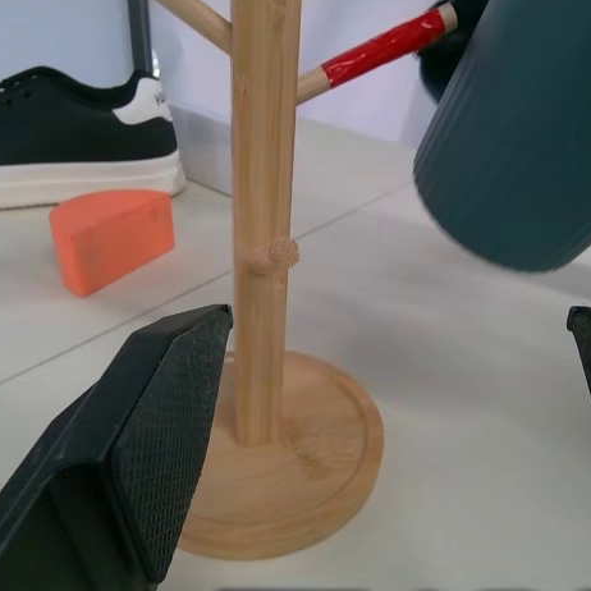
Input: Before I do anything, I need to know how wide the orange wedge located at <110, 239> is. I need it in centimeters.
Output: 6.5 centimetres
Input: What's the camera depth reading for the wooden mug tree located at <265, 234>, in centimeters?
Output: 18.2 centimetres
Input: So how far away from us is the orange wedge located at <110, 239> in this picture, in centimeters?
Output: 35.6 centimetres
